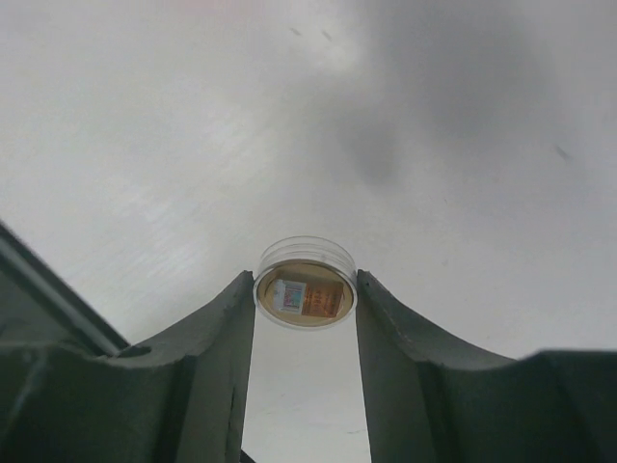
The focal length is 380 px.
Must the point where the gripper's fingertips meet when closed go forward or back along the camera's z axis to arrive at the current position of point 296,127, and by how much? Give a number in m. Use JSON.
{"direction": "forward", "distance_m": 0.073}

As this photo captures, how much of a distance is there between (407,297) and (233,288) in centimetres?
17.1

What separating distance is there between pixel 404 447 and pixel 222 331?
4.7cm

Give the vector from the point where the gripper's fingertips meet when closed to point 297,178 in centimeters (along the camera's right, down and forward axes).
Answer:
(-0.6, -5.4, 8.7)

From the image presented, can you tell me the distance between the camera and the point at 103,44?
0.216 meters

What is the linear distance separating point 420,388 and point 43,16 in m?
0.273

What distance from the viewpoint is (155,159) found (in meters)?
0.243

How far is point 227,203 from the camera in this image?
0.250 m

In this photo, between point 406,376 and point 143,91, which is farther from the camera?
point 143,91

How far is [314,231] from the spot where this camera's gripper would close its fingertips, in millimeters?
104

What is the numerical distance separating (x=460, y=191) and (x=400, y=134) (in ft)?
0.167

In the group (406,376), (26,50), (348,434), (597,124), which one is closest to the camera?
(406,376)

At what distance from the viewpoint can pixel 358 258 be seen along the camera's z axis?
0.838 ft

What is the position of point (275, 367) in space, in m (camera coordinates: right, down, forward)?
(-0.028, 0.109, 0.311)

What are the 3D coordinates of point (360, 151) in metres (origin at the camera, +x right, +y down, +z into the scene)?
(0.030, -0.050, 0.224)

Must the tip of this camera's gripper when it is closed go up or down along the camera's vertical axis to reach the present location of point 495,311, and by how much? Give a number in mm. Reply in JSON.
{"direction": "down", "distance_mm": 34}

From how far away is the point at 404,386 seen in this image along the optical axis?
0.074 meters

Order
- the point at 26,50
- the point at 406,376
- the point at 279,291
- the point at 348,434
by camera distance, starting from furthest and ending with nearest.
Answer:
the point at 348,434 > the point at 26,50 > the point at 279,291 > the point at 406,376

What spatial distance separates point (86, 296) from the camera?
30.4 centimetres

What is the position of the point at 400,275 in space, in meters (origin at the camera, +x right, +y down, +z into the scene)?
(0.062, 0.027, 0.257)

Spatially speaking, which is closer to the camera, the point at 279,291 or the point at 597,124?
the point at 279,291

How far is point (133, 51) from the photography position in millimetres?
215

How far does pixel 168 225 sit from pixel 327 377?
6.83 inches

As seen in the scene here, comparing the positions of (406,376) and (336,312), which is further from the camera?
(336,312)

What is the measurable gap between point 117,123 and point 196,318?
0.624ft

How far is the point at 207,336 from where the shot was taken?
0.085 meters

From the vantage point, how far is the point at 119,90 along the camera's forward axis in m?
0.226
